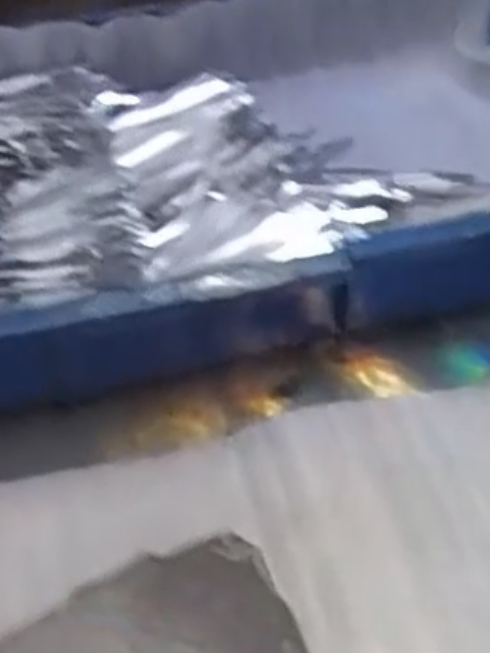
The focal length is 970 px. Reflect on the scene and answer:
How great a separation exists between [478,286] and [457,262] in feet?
0.104

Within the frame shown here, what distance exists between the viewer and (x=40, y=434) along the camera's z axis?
19.83 inches

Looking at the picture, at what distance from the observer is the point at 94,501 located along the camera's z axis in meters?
0.465

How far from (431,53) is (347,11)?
0.243 ft

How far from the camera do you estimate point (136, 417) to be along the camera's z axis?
503 mm

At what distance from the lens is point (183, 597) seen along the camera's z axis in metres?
0.364

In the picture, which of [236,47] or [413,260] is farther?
[236,47]

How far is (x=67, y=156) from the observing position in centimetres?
57.0

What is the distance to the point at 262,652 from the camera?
34.8 cm

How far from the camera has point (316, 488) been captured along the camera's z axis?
44.9 cm

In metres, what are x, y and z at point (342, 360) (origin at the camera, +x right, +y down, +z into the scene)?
(0.053, 0.018, 0.526)

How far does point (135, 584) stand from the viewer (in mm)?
367

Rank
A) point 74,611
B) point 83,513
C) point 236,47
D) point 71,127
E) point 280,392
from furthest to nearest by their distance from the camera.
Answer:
point 236,47 > point 71,127 > point 280,392 > point 83,513 > point 74,611

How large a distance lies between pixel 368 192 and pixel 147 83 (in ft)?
0.679

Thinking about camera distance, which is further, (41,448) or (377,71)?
(377,71)

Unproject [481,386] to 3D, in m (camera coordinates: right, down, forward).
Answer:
(0.124, 0.031, 0.502)

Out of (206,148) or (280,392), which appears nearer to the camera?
(280,392)

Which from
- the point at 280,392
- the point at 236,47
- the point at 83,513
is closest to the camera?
the point at 83,513

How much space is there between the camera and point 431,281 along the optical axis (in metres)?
0.510

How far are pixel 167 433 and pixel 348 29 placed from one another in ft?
1.170

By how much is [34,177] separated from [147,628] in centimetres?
29.9

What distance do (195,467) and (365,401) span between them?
3.56 inches

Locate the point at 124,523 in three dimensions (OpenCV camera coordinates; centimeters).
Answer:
(-5.6, 9.2, 45.7)
